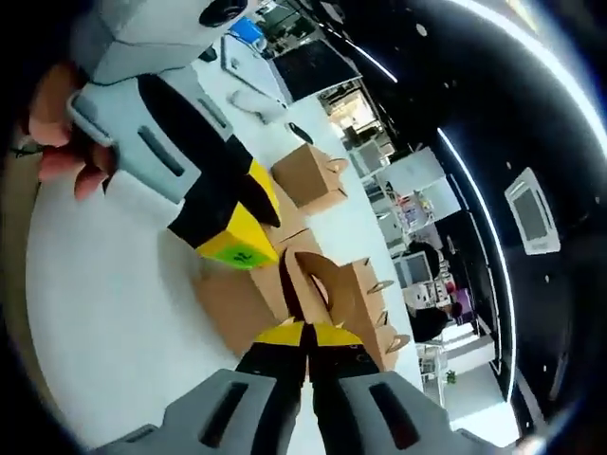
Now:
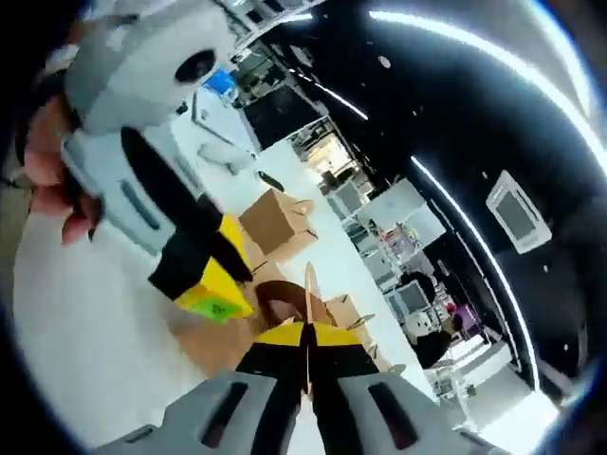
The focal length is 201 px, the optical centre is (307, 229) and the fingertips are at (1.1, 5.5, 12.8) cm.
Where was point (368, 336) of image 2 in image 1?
[382, 301]
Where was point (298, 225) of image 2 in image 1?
[331, 182]
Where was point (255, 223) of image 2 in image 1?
[287, 175]
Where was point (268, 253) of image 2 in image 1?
[300, 207]
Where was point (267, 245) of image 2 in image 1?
[299, 198]
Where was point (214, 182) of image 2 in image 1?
[244, 130]
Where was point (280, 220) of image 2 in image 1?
[315, 176]
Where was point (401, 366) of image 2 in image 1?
[405, 336]
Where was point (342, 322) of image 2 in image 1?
[363, 285]
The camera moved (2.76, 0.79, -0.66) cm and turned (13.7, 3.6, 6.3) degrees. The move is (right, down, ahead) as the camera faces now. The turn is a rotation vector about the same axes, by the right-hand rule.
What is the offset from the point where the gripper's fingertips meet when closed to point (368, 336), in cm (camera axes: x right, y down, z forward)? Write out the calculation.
Match in image 1: (382, 301)
Lens distortion: too large to triangulate
Depth by eye ≈ 24.1 cm
Right of the camera ≈ 8.5 cm
Down from the camera ≈ 14.9 cm
From the fingertips = (right, down, depth) − fingertips = (8.5, 14.9, 24.1) − (1.1, 5.5, 12.8) = (7.4, 9.4, 11.3) cm
Would the fingertips close on that exact spot? no
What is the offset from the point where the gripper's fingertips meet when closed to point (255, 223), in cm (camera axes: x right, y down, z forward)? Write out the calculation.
Match in image 1: (287, 175)
Lens distortion: small
Without the rotation = (287, 175) rotated by (-13.7, -3.6, -6.3) degrees = (272, 227)
Parallax in x = 272 − 255 = 17 px
Pixels from centre = 272 − 307 = -35 px
Depth = (focal length × move right − pixels from centre × move ahead) ÷ parallax = (201 × 2.76 − (-35) × (-0.66)) ÷ 17 = (554.76 − 23.1) ÷ 17 = 531.66 ÷ 17 = 31.3 cm
Right of the camera ≈ -8.3 cm
Down from the camera ≈ -1.0 cm
From the fingertips = (right, down, depth) − fingertips = (-8.3, -1.0, 31.3) − (1.1, 5.5, 12.8) = (-9.4, -6.5, 18.5) cm
Would the fingertips close on that exact spot? no
